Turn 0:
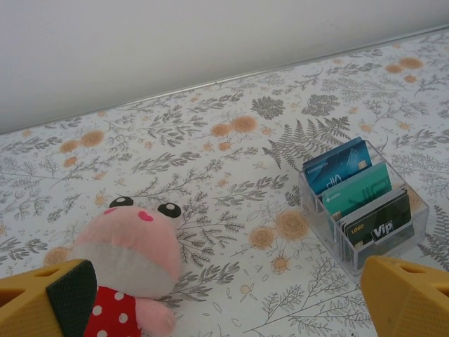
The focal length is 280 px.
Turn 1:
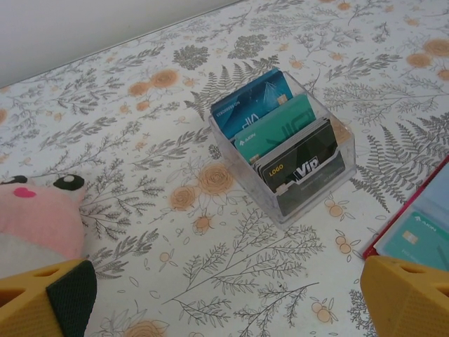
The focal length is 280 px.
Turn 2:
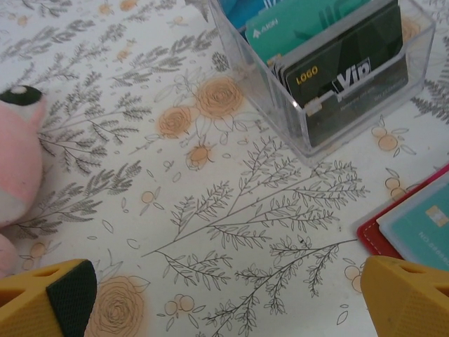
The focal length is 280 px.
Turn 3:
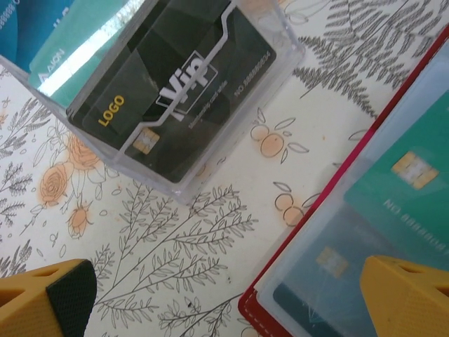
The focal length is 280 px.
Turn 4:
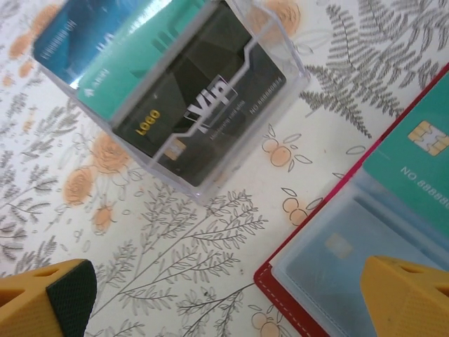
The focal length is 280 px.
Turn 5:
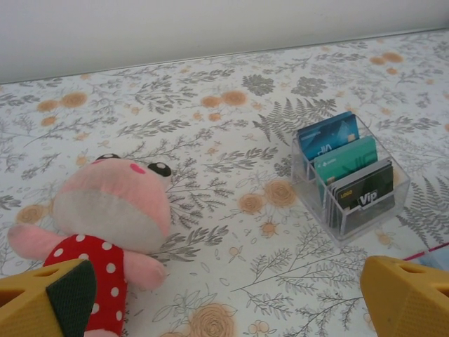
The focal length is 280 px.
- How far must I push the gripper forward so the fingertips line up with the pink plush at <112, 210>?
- 13.2 cm
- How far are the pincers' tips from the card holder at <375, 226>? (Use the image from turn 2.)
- 11.6 cm
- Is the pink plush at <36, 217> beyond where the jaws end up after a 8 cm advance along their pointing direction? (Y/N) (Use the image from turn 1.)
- Y
